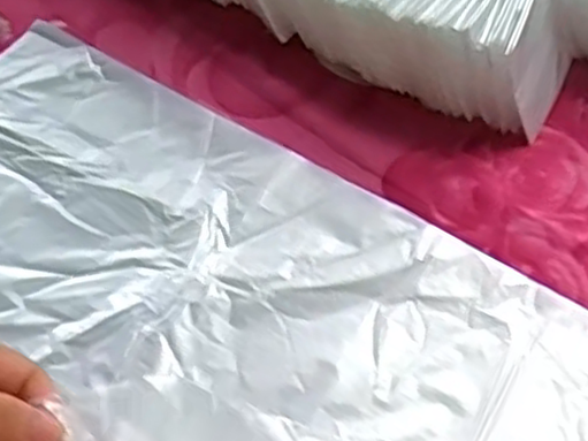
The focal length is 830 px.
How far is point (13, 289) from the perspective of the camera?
0.398m

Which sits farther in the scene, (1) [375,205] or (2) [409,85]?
(2) [409,85]

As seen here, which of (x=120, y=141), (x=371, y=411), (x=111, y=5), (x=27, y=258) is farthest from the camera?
(x=111, y=5)

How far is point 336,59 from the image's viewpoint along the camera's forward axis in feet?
1.618

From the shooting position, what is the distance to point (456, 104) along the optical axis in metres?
0.461

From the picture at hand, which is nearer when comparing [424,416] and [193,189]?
[424,416]

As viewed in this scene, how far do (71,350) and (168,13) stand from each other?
239mm

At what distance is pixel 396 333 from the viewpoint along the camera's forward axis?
391mm

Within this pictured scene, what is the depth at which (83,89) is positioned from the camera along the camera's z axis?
474 millimetres

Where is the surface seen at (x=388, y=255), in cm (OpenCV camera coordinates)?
(4.7, 1.7, 41.1)

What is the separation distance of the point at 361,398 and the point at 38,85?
258mm

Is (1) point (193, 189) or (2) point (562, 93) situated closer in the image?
(1) point (193, 189)

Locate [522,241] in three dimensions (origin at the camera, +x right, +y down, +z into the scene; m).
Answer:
(0.116, 0.010, 0.421)

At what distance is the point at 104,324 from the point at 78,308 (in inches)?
0.62

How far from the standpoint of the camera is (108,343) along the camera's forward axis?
14.96 inches

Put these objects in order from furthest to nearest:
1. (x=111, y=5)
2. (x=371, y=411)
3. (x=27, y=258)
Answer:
(x=111, y=5)
(x=27, y=258)
(x=371, y=411)

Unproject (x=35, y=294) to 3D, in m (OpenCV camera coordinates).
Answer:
(-0.123, 0.035, 0.396)

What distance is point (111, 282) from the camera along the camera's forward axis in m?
0.401

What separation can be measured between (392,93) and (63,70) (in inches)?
7.63

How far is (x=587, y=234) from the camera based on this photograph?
424 mm

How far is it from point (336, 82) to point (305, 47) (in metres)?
0.036

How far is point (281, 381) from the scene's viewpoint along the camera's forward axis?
375 millimetres

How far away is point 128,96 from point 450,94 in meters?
0.183
